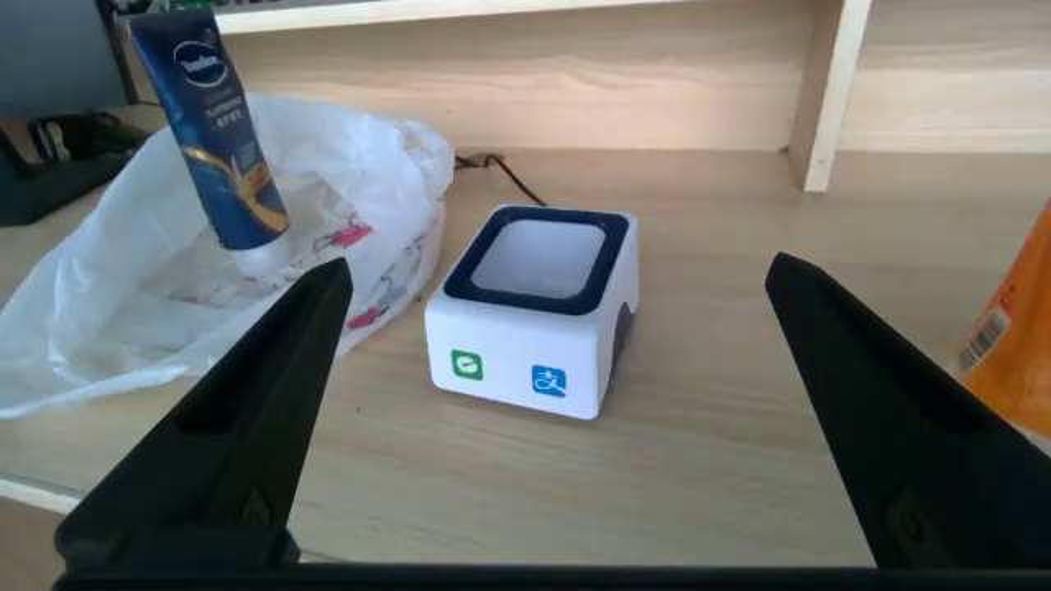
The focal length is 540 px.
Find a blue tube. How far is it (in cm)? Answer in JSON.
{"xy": [215, 140], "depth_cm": 38.9}
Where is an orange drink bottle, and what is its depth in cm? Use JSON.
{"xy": [1017, 329], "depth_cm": 22.6}
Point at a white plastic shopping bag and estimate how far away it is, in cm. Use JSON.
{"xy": [82, 296], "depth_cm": 36.4}
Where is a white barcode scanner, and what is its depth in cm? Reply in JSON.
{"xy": [534, 329], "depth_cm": 26.5}
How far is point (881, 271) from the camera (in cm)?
37.2
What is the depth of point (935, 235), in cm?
40.1
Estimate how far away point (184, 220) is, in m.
0.472
